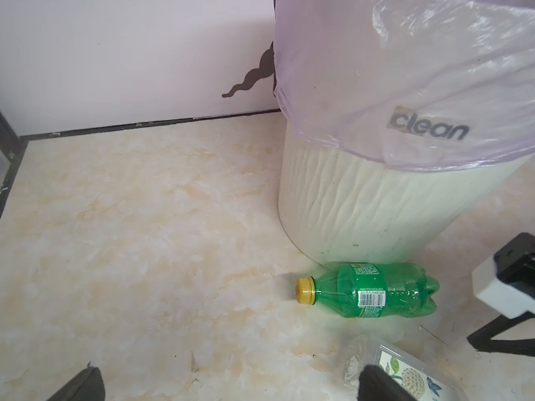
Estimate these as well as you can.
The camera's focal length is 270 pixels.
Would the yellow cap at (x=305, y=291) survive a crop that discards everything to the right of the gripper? No
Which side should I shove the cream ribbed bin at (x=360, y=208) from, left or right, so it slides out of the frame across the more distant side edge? Right
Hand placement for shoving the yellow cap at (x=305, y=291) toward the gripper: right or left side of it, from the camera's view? Right
